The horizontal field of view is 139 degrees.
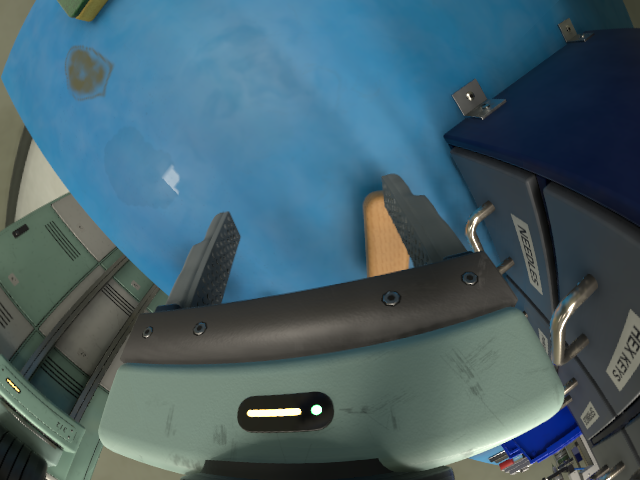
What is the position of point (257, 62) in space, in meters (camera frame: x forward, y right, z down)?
(0.171, -0.049, -0.139)

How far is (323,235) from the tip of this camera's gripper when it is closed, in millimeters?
91

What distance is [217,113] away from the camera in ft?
0.619

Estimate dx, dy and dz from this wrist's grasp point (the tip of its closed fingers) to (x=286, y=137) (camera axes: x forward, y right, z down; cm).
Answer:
(4.9, -1.9, -6.3)

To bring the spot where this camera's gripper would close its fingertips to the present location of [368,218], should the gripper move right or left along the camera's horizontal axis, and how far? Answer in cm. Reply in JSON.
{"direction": "right", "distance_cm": 4.5}

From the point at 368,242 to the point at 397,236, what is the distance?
0.078ft

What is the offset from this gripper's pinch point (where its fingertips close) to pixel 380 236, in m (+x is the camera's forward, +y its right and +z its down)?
(0.053, 0.055, 0.016)

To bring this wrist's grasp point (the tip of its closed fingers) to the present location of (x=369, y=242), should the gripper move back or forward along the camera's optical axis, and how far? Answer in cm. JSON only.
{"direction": "forward", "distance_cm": 5.6}

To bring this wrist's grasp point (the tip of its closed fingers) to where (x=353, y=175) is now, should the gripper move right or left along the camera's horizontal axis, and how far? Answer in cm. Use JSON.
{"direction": "right", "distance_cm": 3.6}

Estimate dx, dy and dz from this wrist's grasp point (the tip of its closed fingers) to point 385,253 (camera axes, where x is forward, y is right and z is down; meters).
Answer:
(0.060, 0.061, 0.030)

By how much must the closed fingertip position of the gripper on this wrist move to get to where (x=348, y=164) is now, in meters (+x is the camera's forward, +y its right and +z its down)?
(0.060, 0.031, -0.043)

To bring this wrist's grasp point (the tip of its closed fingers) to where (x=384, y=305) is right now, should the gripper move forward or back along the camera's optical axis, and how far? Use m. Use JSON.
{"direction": "back", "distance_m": 0.093}

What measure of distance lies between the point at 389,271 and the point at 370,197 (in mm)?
66

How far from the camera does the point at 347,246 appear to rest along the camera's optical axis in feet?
0.807

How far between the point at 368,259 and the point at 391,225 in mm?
36

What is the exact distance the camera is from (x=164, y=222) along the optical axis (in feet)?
0.755

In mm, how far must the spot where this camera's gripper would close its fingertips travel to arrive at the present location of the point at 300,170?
73

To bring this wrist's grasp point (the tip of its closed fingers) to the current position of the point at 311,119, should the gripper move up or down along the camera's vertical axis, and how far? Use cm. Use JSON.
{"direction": "up", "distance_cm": 7.6}

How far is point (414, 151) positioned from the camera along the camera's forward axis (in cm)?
20.7

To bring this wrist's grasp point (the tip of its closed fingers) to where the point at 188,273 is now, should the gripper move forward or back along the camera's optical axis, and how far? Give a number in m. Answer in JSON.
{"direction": "back", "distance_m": 0.045}
